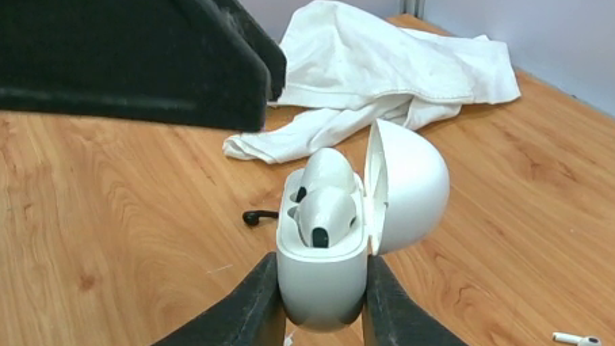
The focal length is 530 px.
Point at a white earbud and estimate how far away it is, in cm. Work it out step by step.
Pixel: (327, 209)
Opposite edges: (295, 217), (355, 217)
Apparent size = 355 − 295 = 60 px
Real size ≈ 1.3 cm
Depth = focal length × real size ÷ apparent size = 530 × 1.3 ÷ 60 = 11.5 cm
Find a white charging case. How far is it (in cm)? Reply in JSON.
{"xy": [401, 196], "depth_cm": 10.8}
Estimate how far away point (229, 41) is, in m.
0.094
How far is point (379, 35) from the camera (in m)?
0.634
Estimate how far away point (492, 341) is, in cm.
38.3
